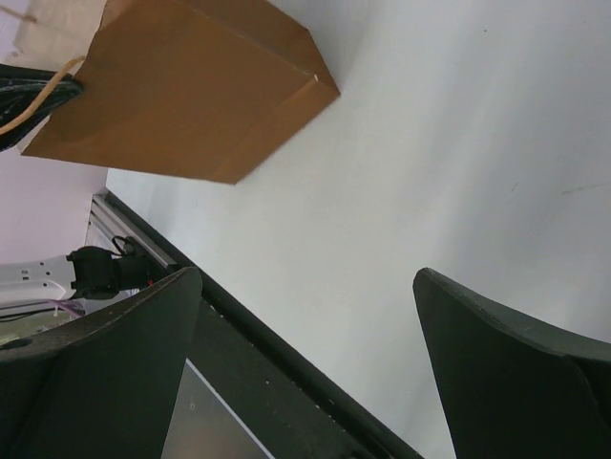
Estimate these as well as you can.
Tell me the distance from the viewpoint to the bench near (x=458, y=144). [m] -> Estimated at 0.364 metres.
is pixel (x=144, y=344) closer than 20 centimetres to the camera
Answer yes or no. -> yes
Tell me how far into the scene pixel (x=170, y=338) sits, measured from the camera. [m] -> Its depth is about 0.119 metres.
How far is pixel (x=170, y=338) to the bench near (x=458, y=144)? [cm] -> I get 33.3 centimetres.
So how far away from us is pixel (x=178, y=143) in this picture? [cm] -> Maybe 40.5 centimetres.
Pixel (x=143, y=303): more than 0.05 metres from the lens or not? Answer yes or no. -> yes
